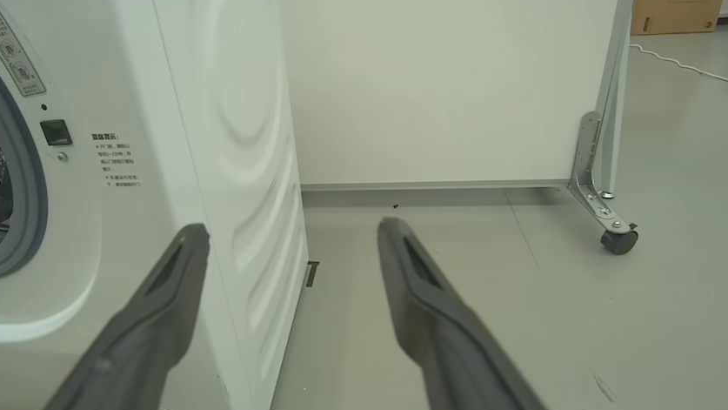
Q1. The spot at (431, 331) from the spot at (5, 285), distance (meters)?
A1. 0.520 meters

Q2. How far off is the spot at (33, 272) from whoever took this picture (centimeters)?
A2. 39.7 centimeters

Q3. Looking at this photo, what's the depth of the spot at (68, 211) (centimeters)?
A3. 34.9 centimeters

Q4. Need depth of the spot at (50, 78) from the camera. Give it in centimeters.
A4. 28.2 centimeters

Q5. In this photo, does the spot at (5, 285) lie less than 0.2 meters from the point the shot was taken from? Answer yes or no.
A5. no

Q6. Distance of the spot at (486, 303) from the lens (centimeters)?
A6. 79.0 centimeters

